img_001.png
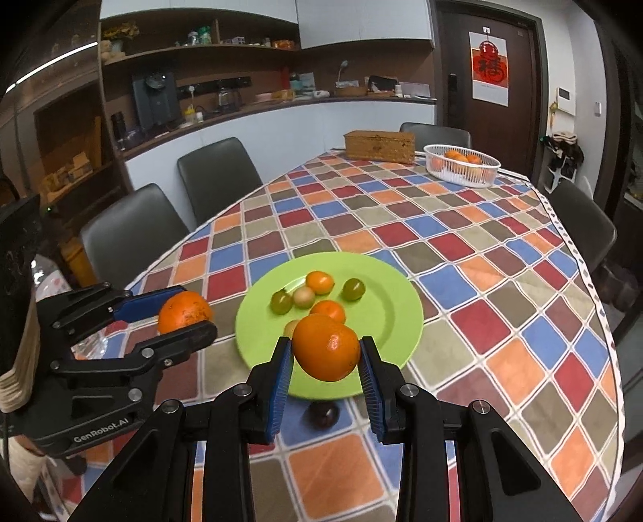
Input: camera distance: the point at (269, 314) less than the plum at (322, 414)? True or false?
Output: False.
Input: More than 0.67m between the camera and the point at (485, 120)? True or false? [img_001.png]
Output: True.
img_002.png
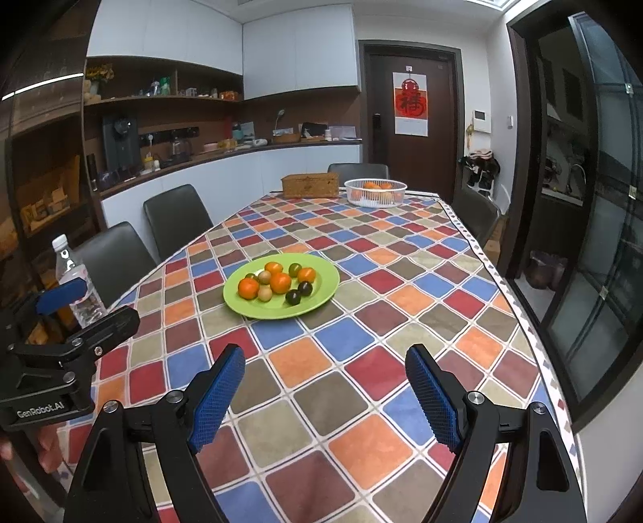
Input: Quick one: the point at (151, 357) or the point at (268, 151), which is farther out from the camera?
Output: The point at (268, 151).
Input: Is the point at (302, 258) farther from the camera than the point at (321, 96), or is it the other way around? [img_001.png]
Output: The point at (321, 96).
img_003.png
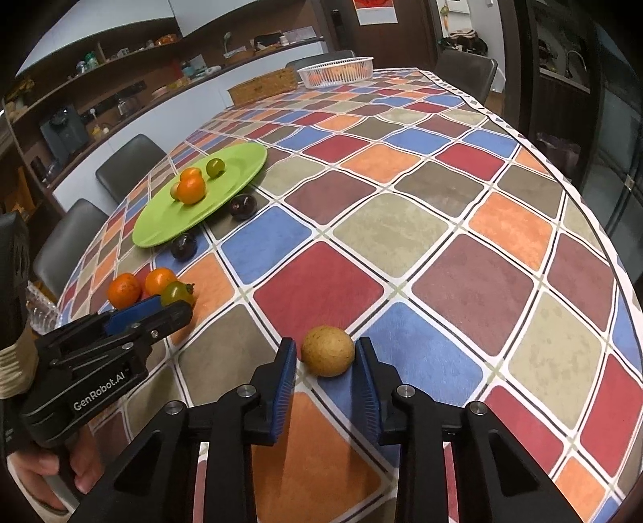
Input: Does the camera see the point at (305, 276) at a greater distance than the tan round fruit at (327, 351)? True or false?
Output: True.
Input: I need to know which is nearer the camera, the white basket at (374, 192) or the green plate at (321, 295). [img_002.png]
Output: The green plate.
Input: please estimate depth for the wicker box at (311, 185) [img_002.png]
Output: 1.032m.
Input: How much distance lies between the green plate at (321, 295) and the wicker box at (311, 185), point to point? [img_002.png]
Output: 0.761m.
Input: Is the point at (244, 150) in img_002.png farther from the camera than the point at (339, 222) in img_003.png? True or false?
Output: True.
